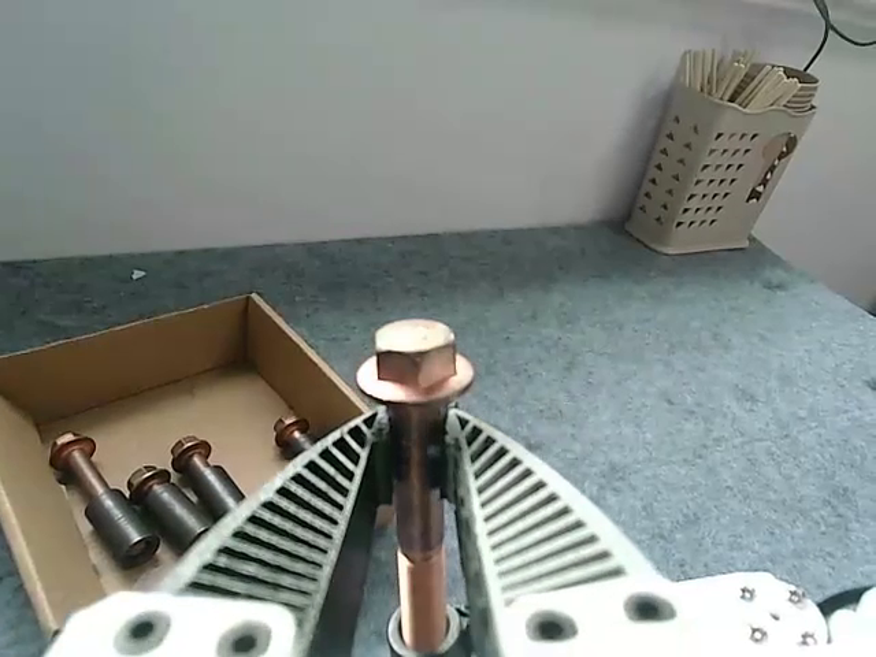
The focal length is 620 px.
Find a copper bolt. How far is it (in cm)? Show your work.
Position in the image: (293, 441)
Edges: (275, 443), (308, 427)
Span in the image = √((308 - 275)² + (443 - 427)²) = 37 px
Actual span ≈ 1.9 cm
Distance = focal length · actual span / span in the image = 620 · 1.9 / 37 = 31.8 cm
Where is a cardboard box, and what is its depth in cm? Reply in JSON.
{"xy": [214, 370], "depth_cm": 38.0}
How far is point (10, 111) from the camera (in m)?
0.380
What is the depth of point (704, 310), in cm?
56.5
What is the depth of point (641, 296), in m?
0.563
